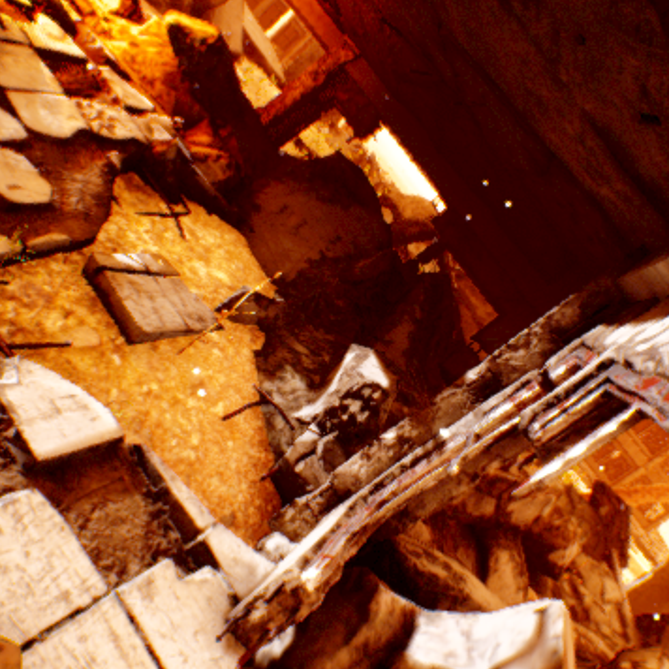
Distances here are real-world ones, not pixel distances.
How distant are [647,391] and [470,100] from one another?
178 inches

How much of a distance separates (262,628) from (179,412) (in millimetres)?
1868

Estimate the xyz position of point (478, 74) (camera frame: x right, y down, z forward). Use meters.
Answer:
(1.04, -1.87, 4.21)

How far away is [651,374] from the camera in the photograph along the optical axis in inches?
58.5

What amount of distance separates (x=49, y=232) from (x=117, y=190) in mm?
1171

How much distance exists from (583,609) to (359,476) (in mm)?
5516

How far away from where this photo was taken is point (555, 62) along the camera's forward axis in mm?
2543

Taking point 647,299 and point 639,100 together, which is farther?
point 647,299

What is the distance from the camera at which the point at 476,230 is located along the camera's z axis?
28.1 feet

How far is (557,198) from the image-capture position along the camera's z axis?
4.69 metres

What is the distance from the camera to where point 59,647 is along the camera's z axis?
2.04m

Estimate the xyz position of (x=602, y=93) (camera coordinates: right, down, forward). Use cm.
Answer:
(106, -95, 228)

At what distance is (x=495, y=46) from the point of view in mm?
3225

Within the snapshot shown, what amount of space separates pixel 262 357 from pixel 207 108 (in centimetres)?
386

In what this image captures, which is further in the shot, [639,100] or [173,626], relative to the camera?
[173,626]

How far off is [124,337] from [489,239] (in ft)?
19.3

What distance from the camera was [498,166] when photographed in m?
6.72

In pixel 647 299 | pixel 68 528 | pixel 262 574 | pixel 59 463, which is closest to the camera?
pixel 68 528

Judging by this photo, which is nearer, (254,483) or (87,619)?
(87,619)

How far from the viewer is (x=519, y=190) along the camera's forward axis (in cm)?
664

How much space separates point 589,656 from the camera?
12.8ft

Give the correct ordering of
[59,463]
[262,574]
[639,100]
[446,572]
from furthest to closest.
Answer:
[446,572] → [262,574] → [59,463] → [639,100]

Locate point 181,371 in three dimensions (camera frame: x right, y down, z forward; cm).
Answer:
(-107, 26, 438)
